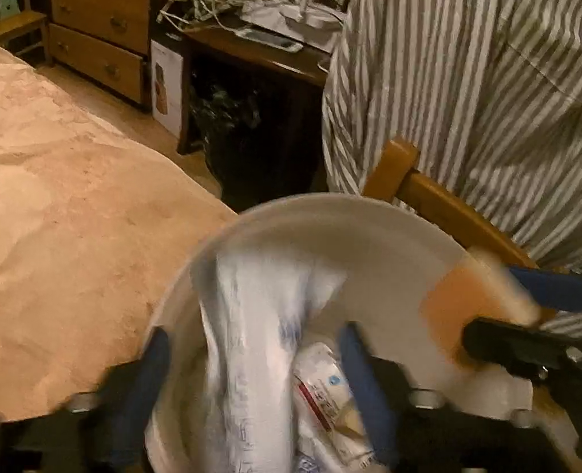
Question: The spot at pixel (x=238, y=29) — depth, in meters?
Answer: I'd say 0.78 m.

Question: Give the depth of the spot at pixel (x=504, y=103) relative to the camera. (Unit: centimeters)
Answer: It's about 51 cm away.

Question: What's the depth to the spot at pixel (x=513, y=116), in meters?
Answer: Somewhere near 0.52 m.

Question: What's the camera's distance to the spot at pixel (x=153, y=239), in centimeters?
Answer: Its depth is about 23 cm.

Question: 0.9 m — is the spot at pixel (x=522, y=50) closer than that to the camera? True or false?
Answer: true

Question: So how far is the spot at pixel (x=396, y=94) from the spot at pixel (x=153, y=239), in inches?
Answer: Around 21 in, point to point.

